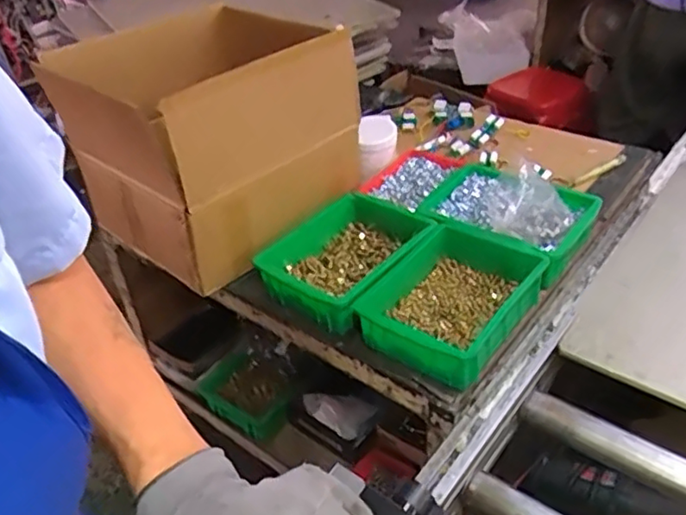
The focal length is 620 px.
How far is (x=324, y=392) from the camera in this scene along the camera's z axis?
1.267 m

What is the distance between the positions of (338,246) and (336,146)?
19.4 centimetres

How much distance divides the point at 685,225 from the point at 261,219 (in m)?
0.753

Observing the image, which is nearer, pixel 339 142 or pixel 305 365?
pixel 339 142

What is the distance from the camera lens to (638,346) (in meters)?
0.899

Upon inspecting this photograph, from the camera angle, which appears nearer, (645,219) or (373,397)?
(645,219)

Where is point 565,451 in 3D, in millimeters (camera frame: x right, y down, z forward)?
(314, 273, 880)

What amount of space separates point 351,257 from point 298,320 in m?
0.161

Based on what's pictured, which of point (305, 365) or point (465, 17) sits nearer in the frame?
point (305, 365)

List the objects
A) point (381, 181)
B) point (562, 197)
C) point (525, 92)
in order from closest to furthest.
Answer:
1. point (562, 197)
2. point (381, 181)
3. point (525, 92)

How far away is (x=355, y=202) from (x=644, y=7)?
1220 mm

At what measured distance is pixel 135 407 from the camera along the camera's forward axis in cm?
39.0

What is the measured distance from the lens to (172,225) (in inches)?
36.05

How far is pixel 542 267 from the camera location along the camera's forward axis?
887 millimetres

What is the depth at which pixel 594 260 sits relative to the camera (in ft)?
3.382

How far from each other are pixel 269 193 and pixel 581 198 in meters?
0.569

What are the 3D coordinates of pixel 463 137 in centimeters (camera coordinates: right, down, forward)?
(25.1, -24.9, 129.6)

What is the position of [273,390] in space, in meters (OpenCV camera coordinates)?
(-0.144, 0.276, 1.299)

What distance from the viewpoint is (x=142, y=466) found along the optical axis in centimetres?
37.0

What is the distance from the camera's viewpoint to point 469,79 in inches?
99.98

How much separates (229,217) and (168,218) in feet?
0.305

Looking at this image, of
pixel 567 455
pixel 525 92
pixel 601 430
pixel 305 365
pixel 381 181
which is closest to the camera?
pixel 601 430

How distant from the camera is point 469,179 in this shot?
107.1cm
